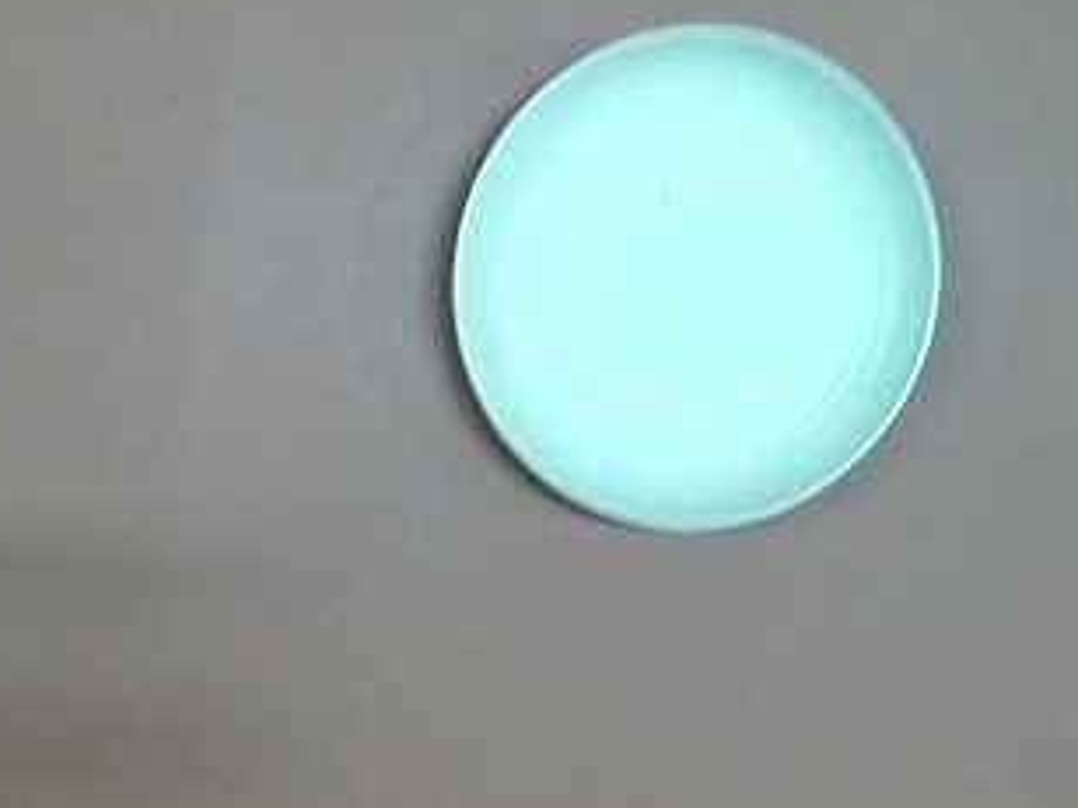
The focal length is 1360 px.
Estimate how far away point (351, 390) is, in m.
0.64
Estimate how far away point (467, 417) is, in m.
0.64
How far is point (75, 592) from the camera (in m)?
0.65
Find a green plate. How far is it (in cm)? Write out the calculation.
Position in the image: (701, 222)
Endpoints: (698, 26), (698, 529)
Size in pixels = 529 - 26 = 503 px
Physical size ~ 23.0 cm
Distance from the camera = focal length * physical size / size in pixels = 1360 * 23.0 / 503 = 62.2 cm
